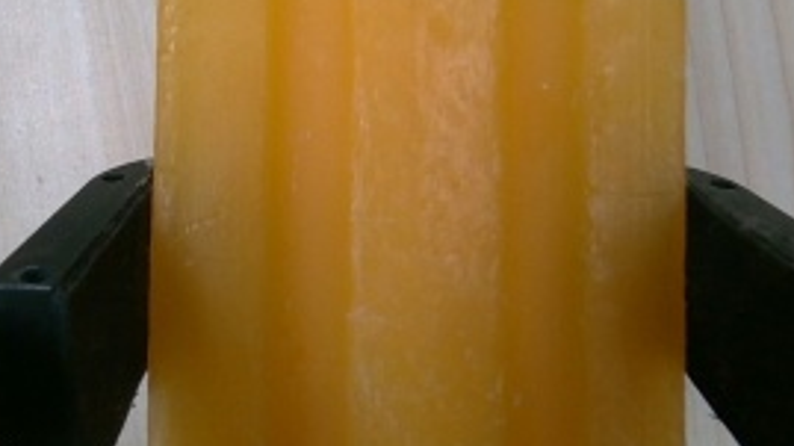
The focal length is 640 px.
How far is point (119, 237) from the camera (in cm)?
7.6
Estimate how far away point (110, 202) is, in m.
0.081
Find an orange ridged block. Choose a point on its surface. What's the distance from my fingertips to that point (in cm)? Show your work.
Where the fingertips would meet: pixel (392, 184), depth ≈ 11.2 cm
Orange ridged block: pixel (420, 60), depth ≈ 7.7 cm
Forward = object depth − fingertip depth = 7.7 − 11.2 = -3.5 cm
Right of the fingertips ≈ 0.1 cm
Down from the fingertips ≈ -1.7 cm
Straight-line distance = √(forward² + right² + down²) = √((-3.5)² + 0.1² + (-1.7)²) = 3.9 cm
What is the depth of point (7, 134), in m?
0.165
